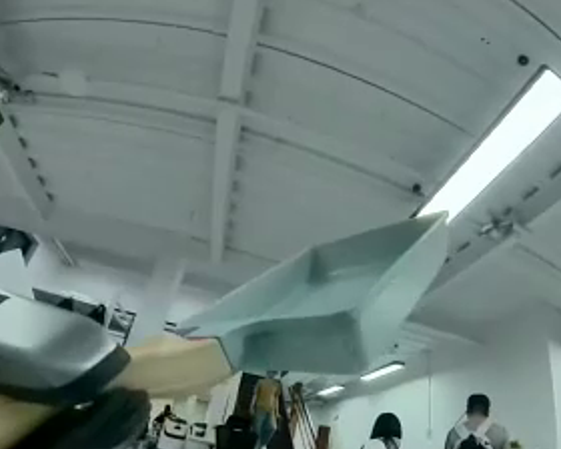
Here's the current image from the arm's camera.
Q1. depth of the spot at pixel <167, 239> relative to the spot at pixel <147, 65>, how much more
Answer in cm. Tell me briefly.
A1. 123 cm farther.

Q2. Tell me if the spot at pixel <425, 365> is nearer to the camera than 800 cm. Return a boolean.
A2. true

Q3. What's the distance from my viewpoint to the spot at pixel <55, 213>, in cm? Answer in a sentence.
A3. It's about 295 cm away.

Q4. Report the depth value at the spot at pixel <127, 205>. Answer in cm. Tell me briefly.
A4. Approximately 279 cm.

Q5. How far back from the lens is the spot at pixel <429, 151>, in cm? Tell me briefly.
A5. 182 cm, roughly.

